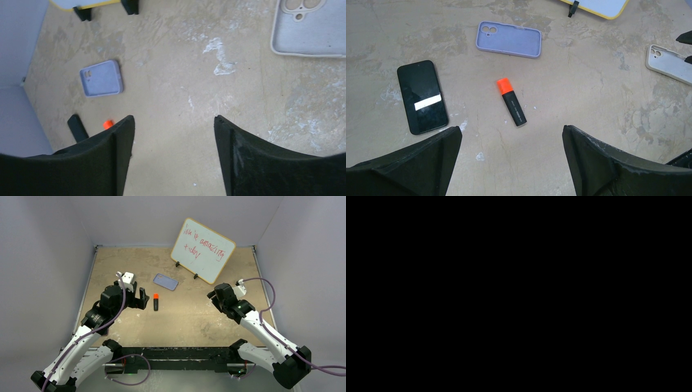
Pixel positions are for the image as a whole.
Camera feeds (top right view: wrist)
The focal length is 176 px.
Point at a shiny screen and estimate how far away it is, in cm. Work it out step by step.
Pixel: (423, 97)
Edges: (403, 101), (441, 92)
Size in the image = sqrt((441 - 403)^2 + (101 - 92)^2) = 39 px
Physical size ≈ 7.3 cm
Depth = focal length * physical size / size in the image = 176 * 7.3 / 39 = 32.9 cm
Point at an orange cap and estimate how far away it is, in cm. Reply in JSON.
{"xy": [505, 86], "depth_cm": 37.1}
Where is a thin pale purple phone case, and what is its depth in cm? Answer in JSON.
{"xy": [508, 39], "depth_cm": 41.9}
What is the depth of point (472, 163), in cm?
33.5
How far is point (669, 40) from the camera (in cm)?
50.9
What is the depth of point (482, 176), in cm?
33.2
